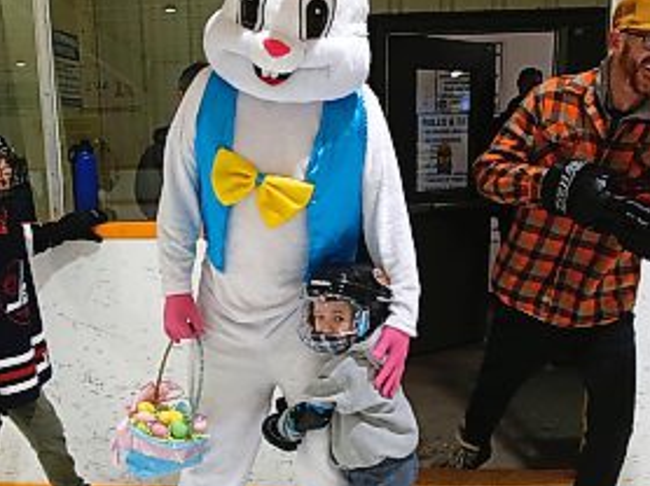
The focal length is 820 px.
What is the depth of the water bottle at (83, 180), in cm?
217.4
